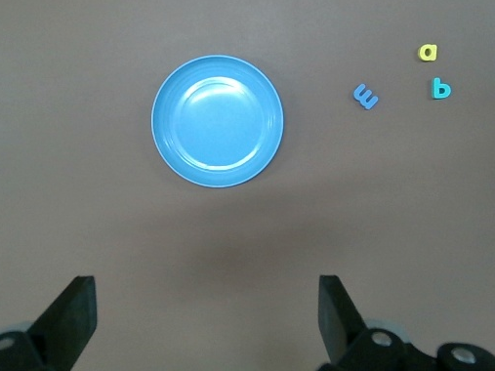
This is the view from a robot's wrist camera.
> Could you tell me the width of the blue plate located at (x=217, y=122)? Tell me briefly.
The blue plate located at (x=217, y=122) measures 19.9 centimeters across.
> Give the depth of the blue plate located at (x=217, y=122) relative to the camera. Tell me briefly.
The depth of the blue plate located at (x=217, y=122) is 58.3 centimeters.
